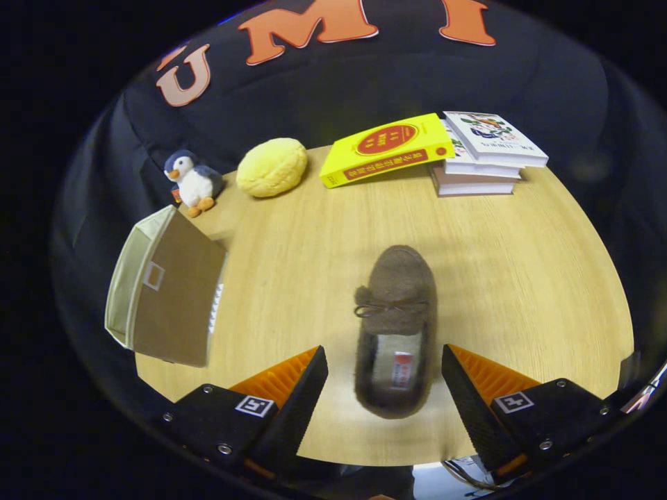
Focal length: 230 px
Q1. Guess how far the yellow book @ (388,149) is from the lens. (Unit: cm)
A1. 38.0 cm

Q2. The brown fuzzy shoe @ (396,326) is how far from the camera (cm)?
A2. 19.3 cm

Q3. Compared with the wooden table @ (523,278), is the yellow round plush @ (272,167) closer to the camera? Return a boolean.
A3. false

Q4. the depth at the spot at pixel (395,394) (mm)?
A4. 161 mm

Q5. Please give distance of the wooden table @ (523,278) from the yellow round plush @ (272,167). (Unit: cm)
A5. 50.2 cm

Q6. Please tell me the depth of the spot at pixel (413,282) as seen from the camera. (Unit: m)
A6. 0.225 m

